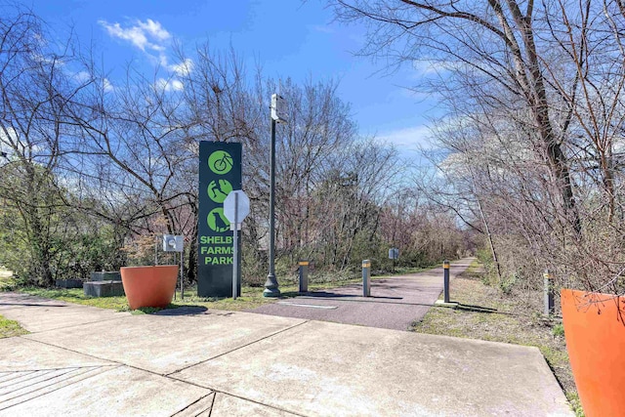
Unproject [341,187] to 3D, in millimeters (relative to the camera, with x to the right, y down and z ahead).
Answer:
(1315, -981, 16781)

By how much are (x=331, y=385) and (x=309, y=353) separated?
1018mm

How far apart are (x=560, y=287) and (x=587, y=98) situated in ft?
5.89

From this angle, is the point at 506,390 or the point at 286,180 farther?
the point at 286,180

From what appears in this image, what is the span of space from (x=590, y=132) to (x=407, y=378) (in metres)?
2.67

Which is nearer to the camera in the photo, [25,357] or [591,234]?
[591,234]

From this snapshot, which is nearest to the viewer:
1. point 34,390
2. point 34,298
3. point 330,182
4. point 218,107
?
point 34,390

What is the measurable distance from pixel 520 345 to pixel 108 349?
5287 mm

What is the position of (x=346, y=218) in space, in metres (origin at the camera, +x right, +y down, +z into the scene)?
(1.54, 0.45, 16.84)

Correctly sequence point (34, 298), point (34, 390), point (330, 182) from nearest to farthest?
point (34, 390), point (34, 298), point (330, 182)

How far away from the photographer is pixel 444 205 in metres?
12.6

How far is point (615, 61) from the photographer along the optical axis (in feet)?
9.49

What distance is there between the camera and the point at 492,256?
461 inches

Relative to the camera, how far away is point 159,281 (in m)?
7.25

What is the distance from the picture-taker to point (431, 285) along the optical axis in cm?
1172

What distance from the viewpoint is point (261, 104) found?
45.7ft

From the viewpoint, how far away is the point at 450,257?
32.9 metres

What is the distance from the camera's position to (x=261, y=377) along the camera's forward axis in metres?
3.59

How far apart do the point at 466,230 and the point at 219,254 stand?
14.1m

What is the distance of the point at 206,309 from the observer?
7348mm

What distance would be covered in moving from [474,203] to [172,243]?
25.2 feet

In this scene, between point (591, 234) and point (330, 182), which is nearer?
point (591, 234)

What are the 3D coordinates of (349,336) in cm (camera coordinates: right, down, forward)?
(52, 180, 518)
